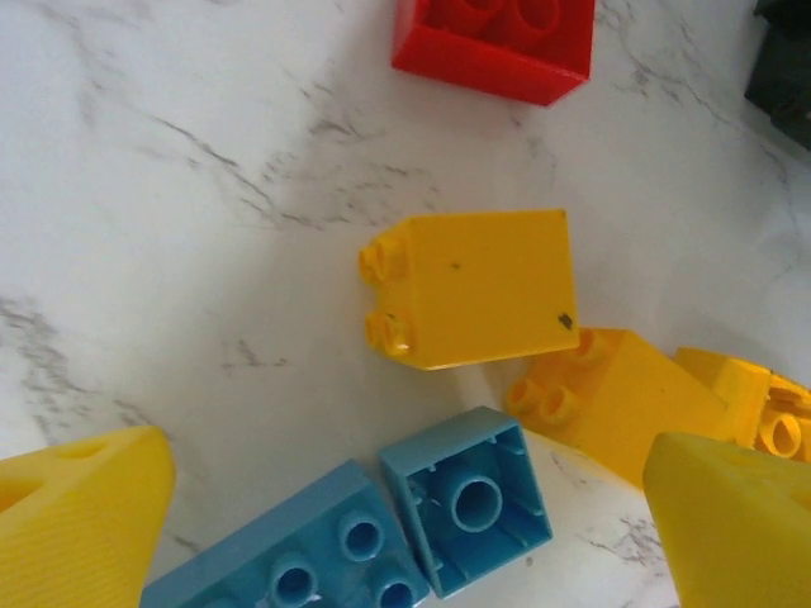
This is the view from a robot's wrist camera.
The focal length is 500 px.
Query: how far should the hand go to the side and up or down to be in front of the tipped yellow brick at (475, 289)
Use centimetres. Round it. Count left and down as positive.
Result: [-1, -2]
Query: would 1.4 centimetres of forward travel leave the gripper short of the tipped yellow brick at (475, 289)
(Y/N)
Result: Y
